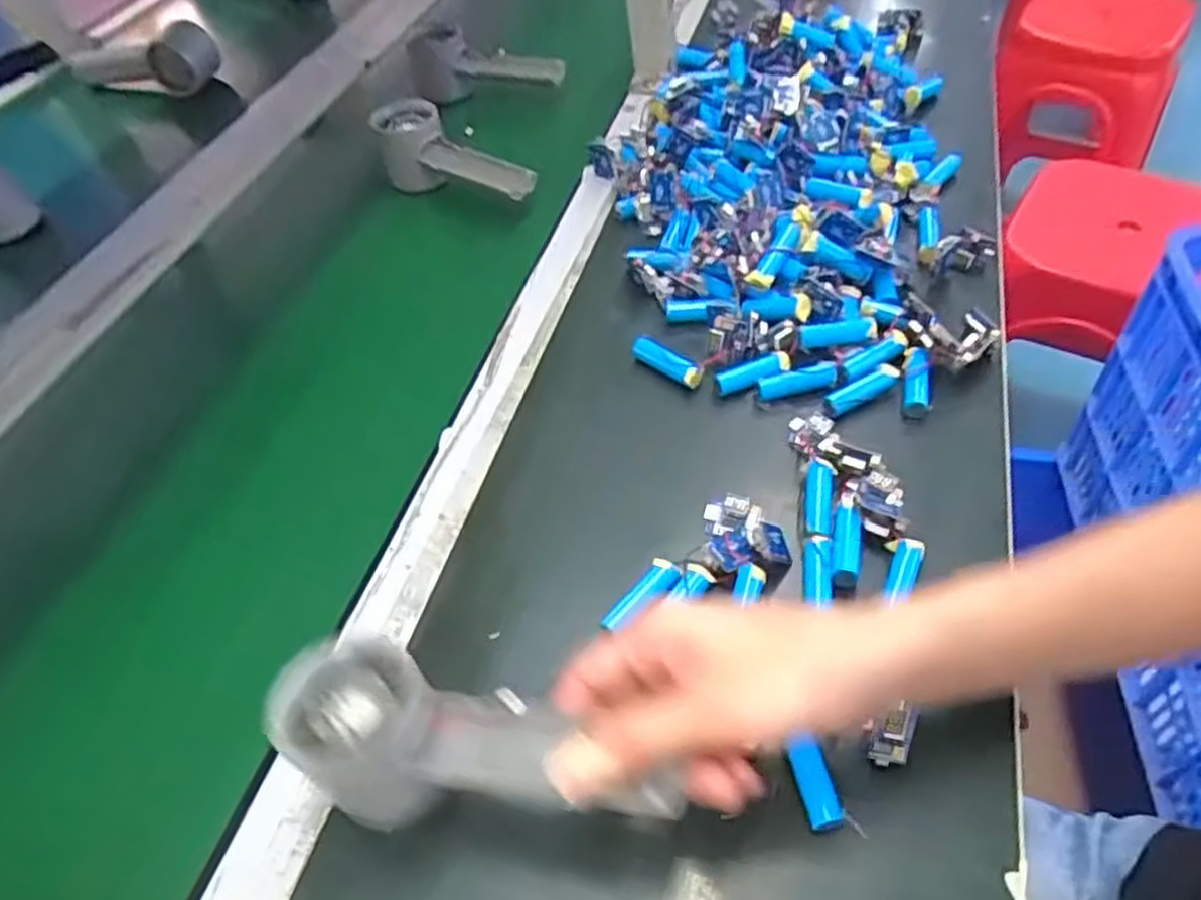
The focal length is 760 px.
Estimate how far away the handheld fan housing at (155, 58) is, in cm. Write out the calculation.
Edges: (77, 78), (212, 36)
Actual size ≈ 15.2 cm
Size in pixels = √((212 − 77)² + (78 − 36)²) = 141 px
Depth = focal length × actual size ÷ size in pixels = 760 × 15.2 ÷ 141 = 81.9 cm
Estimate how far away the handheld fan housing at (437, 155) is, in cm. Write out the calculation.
Edges: (382, 106), (523, 202)
Actual size ≈ 14.5 cm
Size in pixels = √((523 − 382)² + (202 − 106)²) = 171 px
Depth = focal length × actual size ÷ size in pixels = 760 × 14.5 ÷ 171 = 64.4 cm
